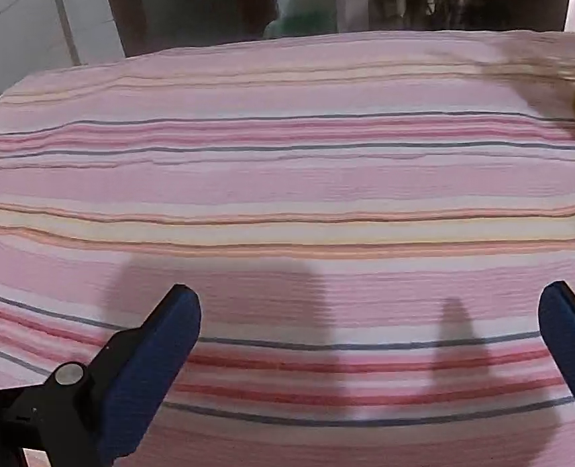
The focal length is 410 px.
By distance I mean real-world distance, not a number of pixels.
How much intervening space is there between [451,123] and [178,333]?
0.197 meters

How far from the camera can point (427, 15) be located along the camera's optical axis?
3.619ft

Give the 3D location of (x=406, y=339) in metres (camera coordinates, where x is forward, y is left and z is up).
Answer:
(0.152, -0.044, -0.042)

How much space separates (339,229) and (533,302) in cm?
9.3

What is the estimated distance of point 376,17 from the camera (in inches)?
43.79

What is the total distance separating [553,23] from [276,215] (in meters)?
1.024

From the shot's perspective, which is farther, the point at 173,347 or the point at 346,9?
the point at 346,9

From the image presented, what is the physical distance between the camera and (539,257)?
6.31 inches

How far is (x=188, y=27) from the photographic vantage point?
1.434 m

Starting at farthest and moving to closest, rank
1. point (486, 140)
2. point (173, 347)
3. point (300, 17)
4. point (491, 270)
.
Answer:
point (300, 17) → point (486, 140) → point (491, 270) → point (173, 347)

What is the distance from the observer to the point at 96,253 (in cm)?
20.2

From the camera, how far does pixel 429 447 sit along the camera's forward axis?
0.406 feet

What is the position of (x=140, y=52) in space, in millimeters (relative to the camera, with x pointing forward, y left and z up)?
(1519, 634, 706)

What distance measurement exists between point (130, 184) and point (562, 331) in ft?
0.737

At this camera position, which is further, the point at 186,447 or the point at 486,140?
the point at 486,140

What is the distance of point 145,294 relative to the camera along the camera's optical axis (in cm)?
18.3

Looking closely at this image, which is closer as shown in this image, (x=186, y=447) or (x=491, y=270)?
(x=186, y=447)

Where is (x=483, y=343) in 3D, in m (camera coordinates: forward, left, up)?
(0.143, -0.073, -0.045)

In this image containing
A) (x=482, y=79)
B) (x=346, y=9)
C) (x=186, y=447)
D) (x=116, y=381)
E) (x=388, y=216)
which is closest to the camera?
(x=116, y=381)

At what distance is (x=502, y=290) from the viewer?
0.155 meters

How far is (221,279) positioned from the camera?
18.3cm

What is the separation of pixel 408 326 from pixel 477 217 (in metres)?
0.066

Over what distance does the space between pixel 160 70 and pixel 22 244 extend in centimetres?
18.9
